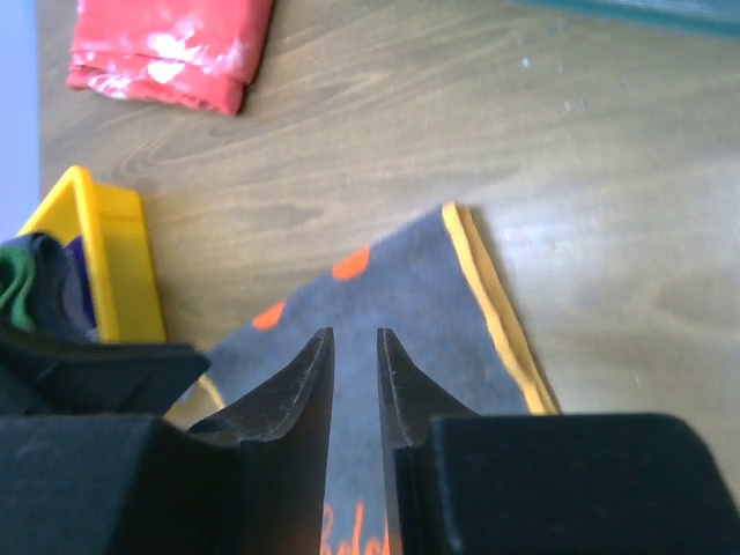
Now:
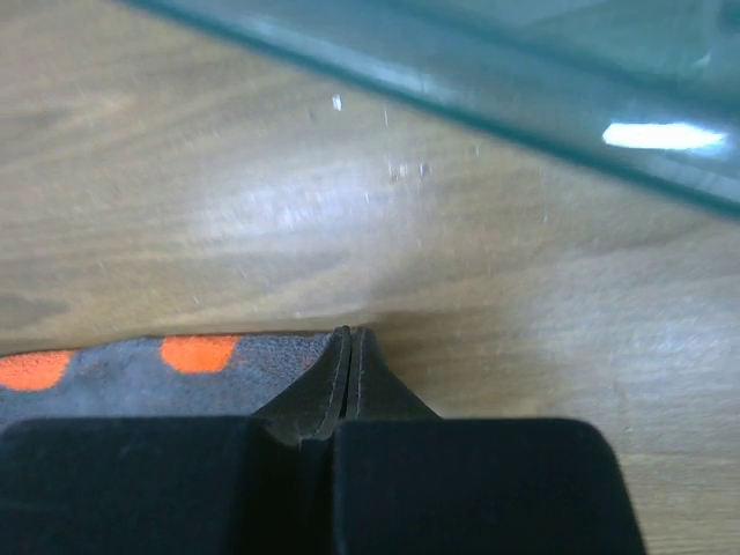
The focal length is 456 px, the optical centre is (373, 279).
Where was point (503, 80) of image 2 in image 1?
[654, 33]
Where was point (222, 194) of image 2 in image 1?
[437, 130]
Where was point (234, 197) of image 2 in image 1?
[444, 131]
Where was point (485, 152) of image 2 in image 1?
[634, 87]
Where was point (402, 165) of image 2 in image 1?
[568, 102]
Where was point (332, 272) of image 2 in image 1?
[506, 181]
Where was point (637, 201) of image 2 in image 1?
out of view
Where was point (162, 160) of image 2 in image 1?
[401, 110]
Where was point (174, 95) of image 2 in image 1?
[415, 67]
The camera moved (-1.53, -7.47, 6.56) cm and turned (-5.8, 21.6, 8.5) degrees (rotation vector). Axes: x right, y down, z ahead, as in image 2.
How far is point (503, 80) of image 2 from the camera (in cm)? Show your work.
In image 1: (654, 33)
Lens distortion: small
Without the rotation = (654, 33) rotated by (5.8, -21.6, -8.5) degrees = (426, -18)
Shift in y = -18 - 80 = -98 px
Pixels from centre = -18 - 279 = -297 px
Depth = (focal length * move down - pixels from centre * move ahead) / shift = (456 * (-7.47) - (-297) * 6.56) / (-98) = (-3406.32 - (-1948.32)) / (-98) = -1458 / (-98) = 14.9 cm
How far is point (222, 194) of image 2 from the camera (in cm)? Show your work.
In image 1: (437, 130)
Lens distortion: small
Without the rotation = (437, 130) rotated by (5.8, -21.6, -8.5) degrees = (234, 76)
Shift in y = 76 - 194 = -118 px
Pixels from centre = 76 - 279 = -203 px
Depth = (focal length * move down - pixels from centre * move ahead) / shift = (456 * (-7.47) - (-203) * 6.56) / (-118) = (-3406.32 - (-1331.68)) / (-118) = -2074.64 / (-118) = 17.6 cm
